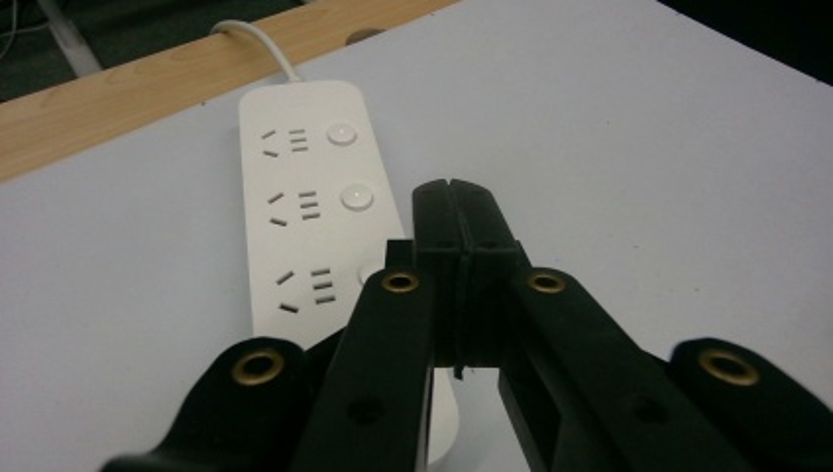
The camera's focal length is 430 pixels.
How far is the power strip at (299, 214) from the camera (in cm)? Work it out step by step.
True size ≈ 6.7 cm
Endpoints: (245, 218), (396, 208)
Apparent size = √((396 - 245)² + (218 - 208)²) = 151 px
Distance from the camera = focal length × true size / apparent size = 430 × 6.7 / 151 = 19.1 cm
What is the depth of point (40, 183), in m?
0.227
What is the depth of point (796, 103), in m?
0.325
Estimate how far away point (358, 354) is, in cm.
6.1
